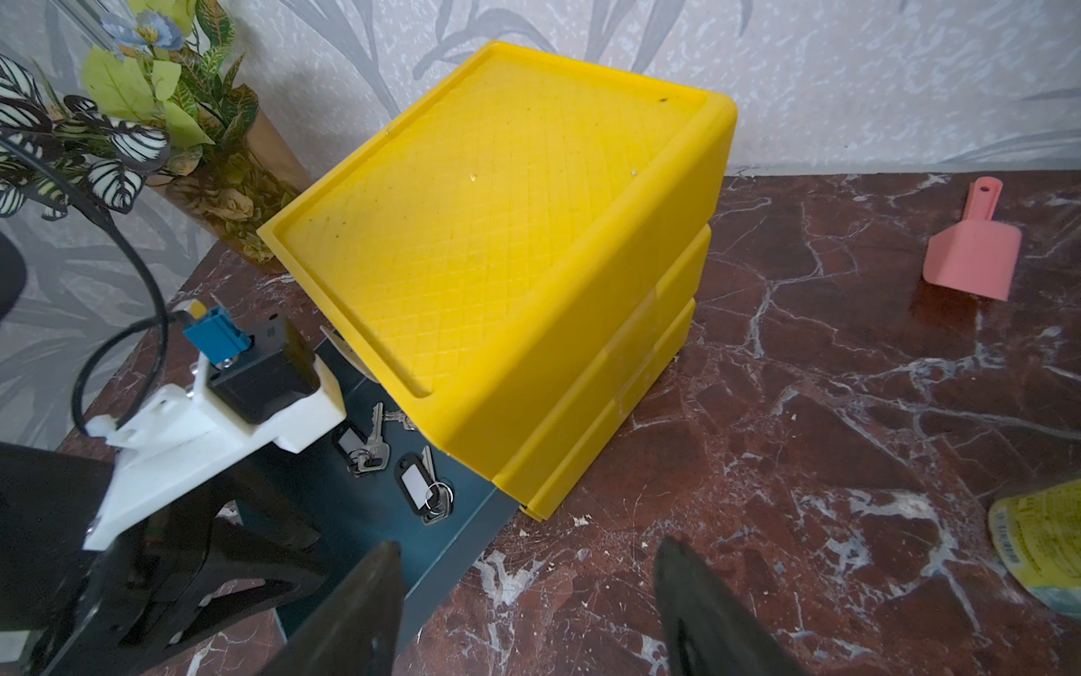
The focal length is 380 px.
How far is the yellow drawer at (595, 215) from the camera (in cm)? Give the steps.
Actual span ~ 20.3 cm
Edges: (385, 387), (732, 104)
Span in the image = sqrt((732 - 385)**2 + (387 - 104)**2) = 448 px
Depth = focal length * actual span / span in the image = 380 * 20.3 / 448 = 17.2 cm
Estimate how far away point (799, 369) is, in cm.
33.6
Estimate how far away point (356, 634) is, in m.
0.070
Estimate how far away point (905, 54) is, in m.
0.361
